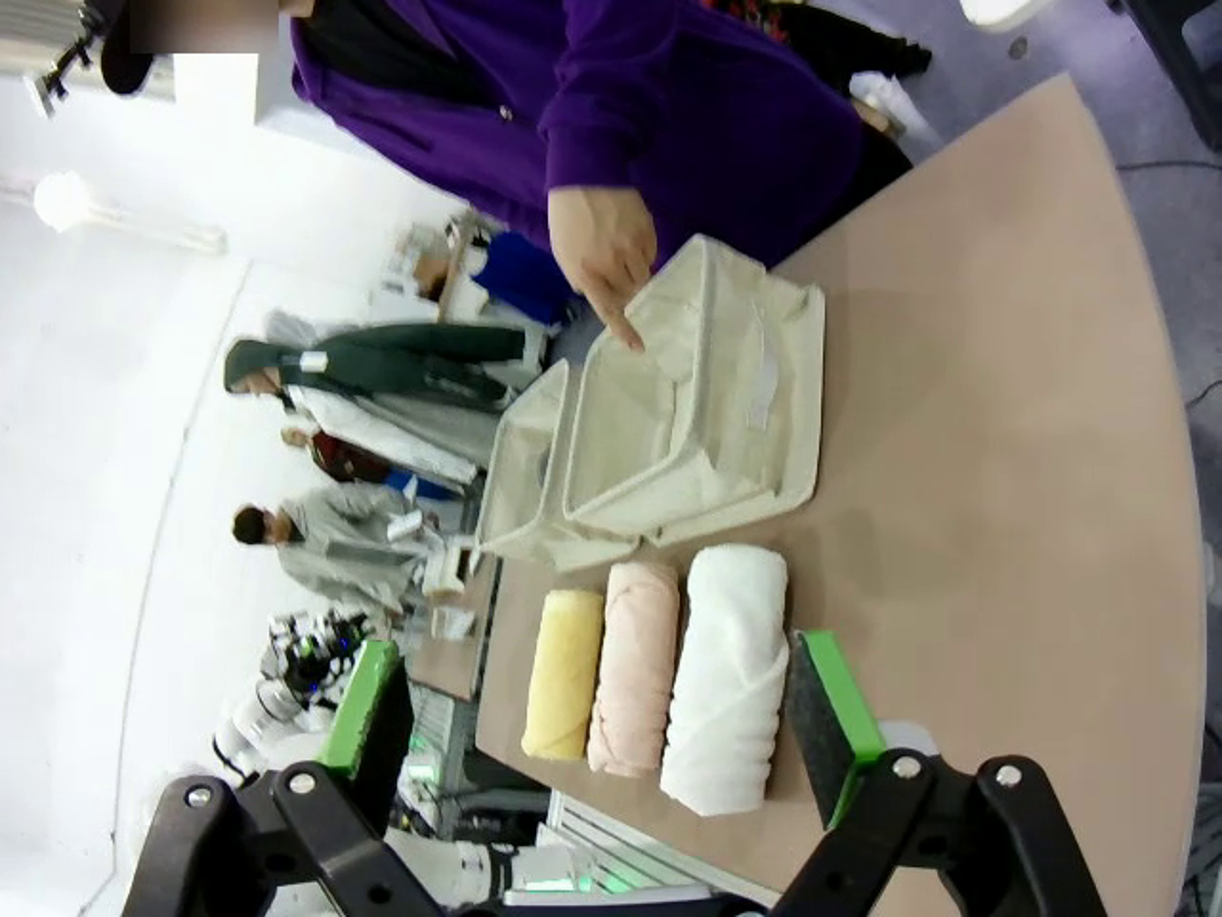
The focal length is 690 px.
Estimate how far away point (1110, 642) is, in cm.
29.8
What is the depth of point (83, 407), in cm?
434.2
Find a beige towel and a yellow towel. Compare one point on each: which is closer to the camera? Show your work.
Beige towel: pixel (642, 591), depth ≈ 67.4 cm
Yellow towel: pixel (569, 629), depth ≈ 82.7 cm
Compare the depths: 67.4 < 82.7
Answer: beige towel
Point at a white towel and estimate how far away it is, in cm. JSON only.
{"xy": [736, 650], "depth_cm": 50.8}
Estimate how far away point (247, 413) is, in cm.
524.4
